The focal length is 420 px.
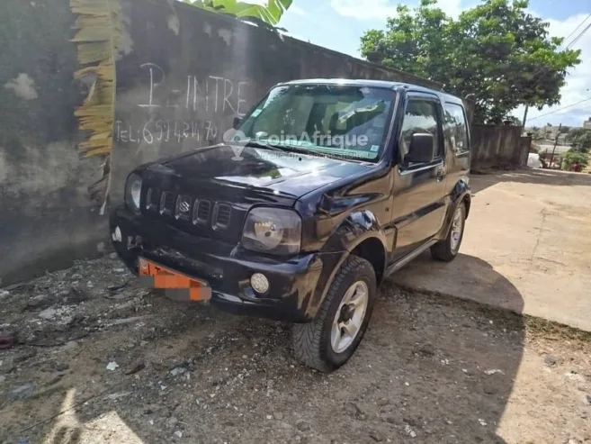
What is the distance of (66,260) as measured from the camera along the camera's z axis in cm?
398

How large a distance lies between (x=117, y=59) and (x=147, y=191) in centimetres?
193

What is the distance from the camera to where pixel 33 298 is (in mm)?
3418

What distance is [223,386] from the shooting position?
2.50 m

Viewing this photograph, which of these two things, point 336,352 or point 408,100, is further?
point 408,100

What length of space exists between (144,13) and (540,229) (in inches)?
260

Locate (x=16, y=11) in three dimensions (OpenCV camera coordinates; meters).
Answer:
(-2.16, -1.63, 3.28)

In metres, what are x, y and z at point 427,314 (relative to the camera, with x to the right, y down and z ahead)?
(1.16, 0.81, 3.70)

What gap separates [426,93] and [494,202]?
6.46m

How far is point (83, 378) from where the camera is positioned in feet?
8.24

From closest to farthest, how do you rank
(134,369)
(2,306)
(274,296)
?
(274,296), (134,369), (2,306)

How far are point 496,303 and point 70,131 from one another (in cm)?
416

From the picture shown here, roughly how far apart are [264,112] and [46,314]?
2368 millimetres

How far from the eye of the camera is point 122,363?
8.77ft

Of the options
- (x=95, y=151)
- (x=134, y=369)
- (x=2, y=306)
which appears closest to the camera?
(x=134, y=369)

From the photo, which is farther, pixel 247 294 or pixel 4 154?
pixel 4 154

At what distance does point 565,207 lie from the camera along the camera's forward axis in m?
9.33

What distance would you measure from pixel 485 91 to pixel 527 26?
3.40 metres

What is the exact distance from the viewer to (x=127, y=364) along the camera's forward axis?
2.66m

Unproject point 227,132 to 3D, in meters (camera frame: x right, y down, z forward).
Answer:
(-0.60, -0.78, 3.72)

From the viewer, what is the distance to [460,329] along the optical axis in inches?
138

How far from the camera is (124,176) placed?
14.2 ft

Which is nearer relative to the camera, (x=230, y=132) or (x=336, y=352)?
(x=336, y=352)
